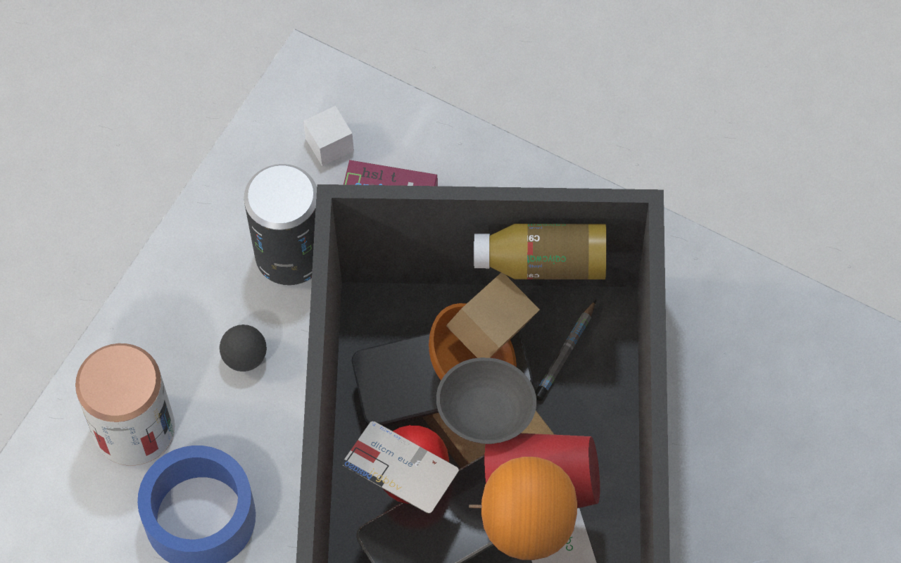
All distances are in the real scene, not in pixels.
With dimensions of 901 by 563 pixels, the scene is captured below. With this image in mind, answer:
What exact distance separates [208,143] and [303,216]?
3.683 ft

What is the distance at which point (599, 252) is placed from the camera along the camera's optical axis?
6.723 ft

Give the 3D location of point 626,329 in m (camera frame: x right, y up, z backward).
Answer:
(0.162, -0.044, -2.179)

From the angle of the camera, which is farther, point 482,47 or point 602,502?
point 482,47

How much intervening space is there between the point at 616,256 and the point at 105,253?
1.157 meters

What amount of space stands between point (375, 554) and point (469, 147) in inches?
17.18

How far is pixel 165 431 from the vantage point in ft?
6.908

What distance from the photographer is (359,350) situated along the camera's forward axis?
6.965 feet

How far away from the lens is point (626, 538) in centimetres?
209.0

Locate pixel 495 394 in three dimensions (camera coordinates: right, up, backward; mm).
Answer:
(39, -97, -2029)

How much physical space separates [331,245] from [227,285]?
17.7 centimetres

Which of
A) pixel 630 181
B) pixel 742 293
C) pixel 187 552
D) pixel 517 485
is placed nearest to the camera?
pixel 517 485

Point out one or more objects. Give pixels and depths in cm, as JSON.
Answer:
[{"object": "card", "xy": [400, 466], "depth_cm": 199.7}, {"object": "cube", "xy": [329, 136], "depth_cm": 223.6}]

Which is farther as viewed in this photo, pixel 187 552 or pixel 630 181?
pixel 630 181

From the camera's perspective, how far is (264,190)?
211.2 cm

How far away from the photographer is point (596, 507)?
2.103m

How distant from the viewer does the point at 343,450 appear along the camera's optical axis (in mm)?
2130

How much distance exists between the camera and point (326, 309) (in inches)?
79.64
